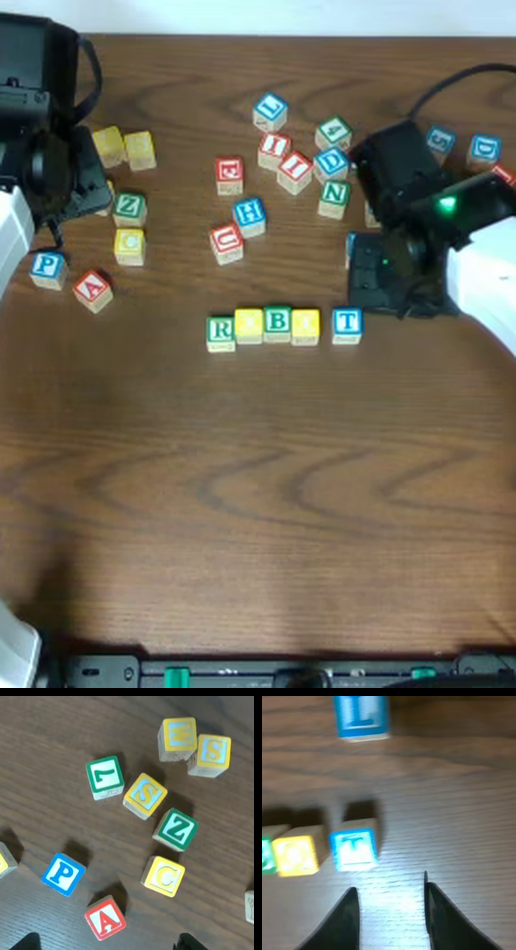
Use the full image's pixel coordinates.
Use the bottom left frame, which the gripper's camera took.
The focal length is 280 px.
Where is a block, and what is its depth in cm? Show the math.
Position in the image: (107, 918)
Edges: (95, 902), (114, 934)
Size in pixels = √((114 - 95)² + (934 - 902)²) = 37 px
Actual size ≈ 3.3 cm
Distance from the camera = focal length · actual size / size in pixels = 280 · 3.3 / 37 = 25.0 cm
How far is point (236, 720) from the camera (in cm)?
28.9
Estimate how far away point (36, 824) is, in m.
0.285
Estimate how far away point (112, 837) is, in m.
0.285
